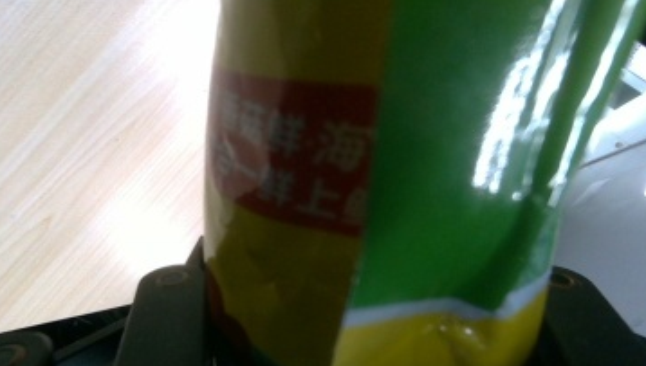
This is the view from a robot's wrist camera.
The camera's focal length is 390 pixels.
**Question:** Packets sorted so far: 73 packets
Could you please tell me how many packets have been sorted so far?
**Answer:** 73 packets

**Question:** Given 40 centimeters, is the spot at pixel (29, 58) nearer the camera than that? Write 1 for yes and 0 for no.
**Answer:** 1

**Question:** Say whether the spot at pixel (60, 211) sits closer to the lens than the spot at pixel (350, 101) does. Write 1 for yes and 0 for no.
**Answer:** 0

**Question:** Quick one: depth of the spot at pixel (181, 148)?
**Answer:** 32.6 centimeters.

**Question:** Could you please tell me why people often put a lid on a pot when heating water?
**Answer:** A lid keeps heat and steam in, so the water boils sooner.

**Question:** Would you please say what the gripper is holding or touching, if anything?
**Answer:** It seems to be holding a glossy green and yellow packet between its dark fingers.

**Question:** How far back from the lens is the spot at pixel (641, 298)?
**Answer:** 254.2 centimeters.

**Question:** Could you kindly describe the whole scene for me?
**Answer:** A glossy packet in green and yellow fills the middle of the view, with pale Chinese characters on a red band at its left. Dark gripper parts show at the bottom on both sides. Behind it is a light wood-grain surface on the left and something pale grey or white on the right.

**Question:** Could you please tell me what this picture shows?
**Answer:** It shows a close-up of a shiny green and yellow packet with a red label bearing Chinese characters, between dark gripper parts and with a light wood-grain surface behind it.

